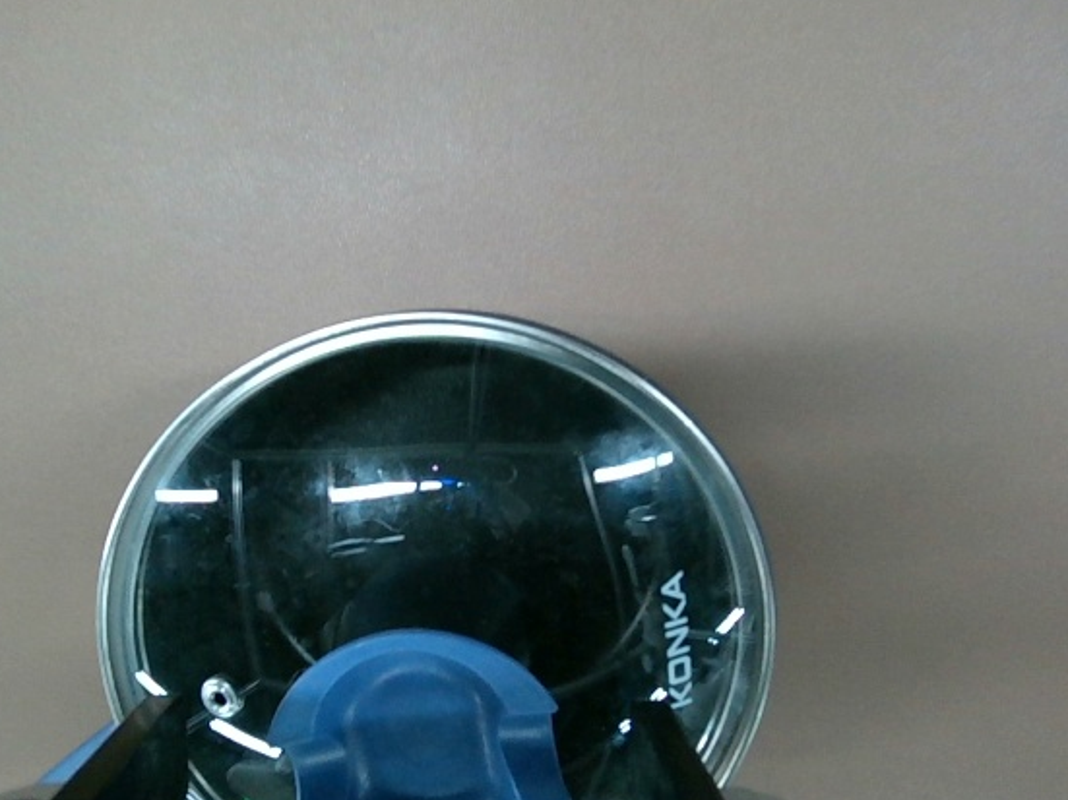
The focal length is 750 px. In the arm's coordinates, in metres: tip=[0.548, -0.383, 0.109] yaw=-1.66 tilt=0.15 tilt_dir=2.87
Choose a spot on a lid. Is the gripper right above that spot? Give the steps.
Lid: at (471, 477)
Where the gripper would land: (410, 712)
Gap right in the image ~ 0.013 m
Gap up in the image ~ 0.043 m
Image right, in the arm's axes = (cos(yaw), sin(yaw)) = (cos(-1.66), sin(-1.66)) = (-0.089, -0.996)
Image up, in the arm's axes = (-sin(yaw), cos(yaw)) = (0.996, -0.089)
Move = gap right * image right + gap up * image up = 0.013 * (-0.089, -0.996) + 0.043 * (0.996, -0.089) = (0.042, -0.017) m
New position = tip + move = (0.548, -0.383) + (0.042, -0.017) = (0.590, -0.400) m
Length of the move = sqrt(0.042**2 + (-0.017)**2) = 0.045 m
Lined up (within 0.02 m)? 0.045 >= 0.02, so no
